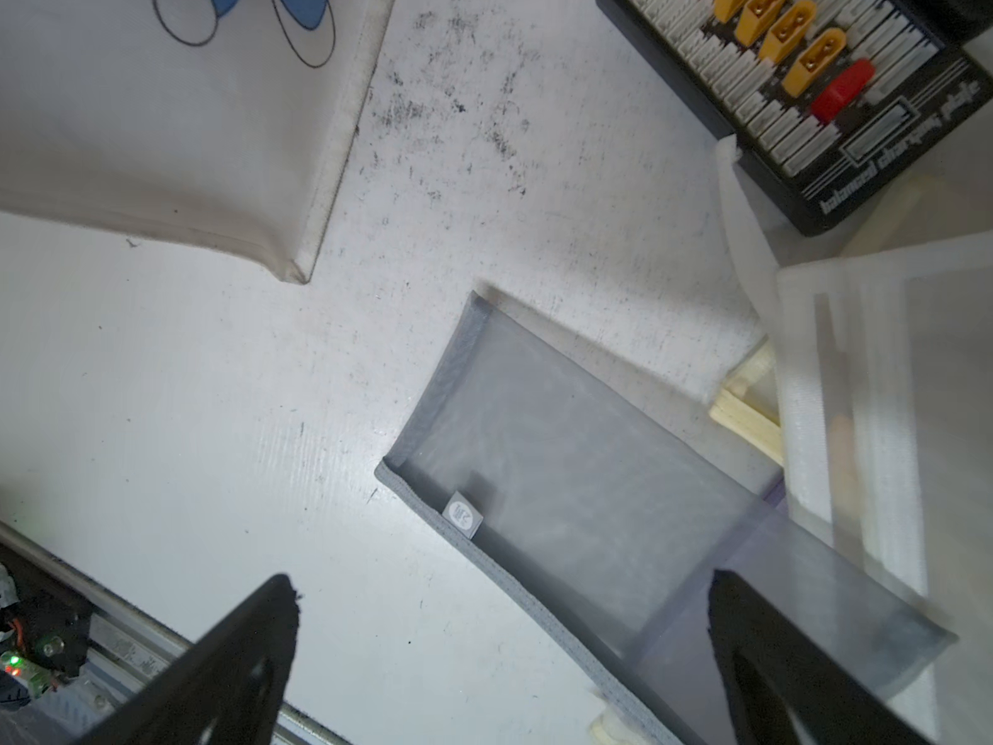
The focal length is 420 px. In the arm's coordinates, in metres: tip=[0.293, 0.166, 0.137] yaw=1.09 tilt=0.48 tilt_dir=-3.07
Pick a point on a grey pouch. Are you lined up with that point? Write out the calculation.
Grey pouch: at (616, 520)
Where the gripper would land: (562, 449)
Offset right in the picture ~ 0.028 m
Offset up in the picture ~ -0.033 m
Picture right, in the arm's axes = (cos(yaw), sin(yaw)) = (cos(1.09), sin(1.09)) = (0.462, 0.887)
Picture up, in the arm's axes = (-sin(yaw), cos(yaw)) = (-0.887, 0.462)
Move = offset right * picture right + offset up * picture up = 0.028 * (0.462, 0.887) + (-0.033) * (-0.887, 0.462) = (0.042, 0.010) m
New position = tip + move = (0.293, 0.166) + (0.042, 0.010) = (0.335, 0.176) m
Distance to move = sqrt(0.042**2 + 0.010**2) = 0.043 m
Lined up (within 0.02 m)? 0.043 >= 0.02, so no
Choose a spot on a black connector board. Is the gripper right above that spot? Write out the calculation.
Black connector board: at (896, 85)
Where the gripper would land: (562, 449)
Offset right in the picture ~ 0.125 m
Offset up in the picture ~ 0.144 m
Picture right, in the arm's axes = (cos(yaw), sin(yaw)) = (cos(1.09), sin(1.09)) = (0.462, 0.887)
Picture up, in the arm's axes = (-sin(yaw), cos(yaw)) = (-0.887, 0.462)
Move = offset right * picture right + offset up * picture up = 0.125 * (0.462, 0.887) + 0.144 * (-0.887, 0.462) = (-0.070, 0.177) m
New position = tip + move = (0.293, 0.166) + (-0.070, 0.177) = (0.223, 0.343) m
Distance to move = sqrt((-0.070)**2 + 0.177**2) = 0.190 m
Lined up (within 0.02 m)? 0.190 >= 0.02, so no
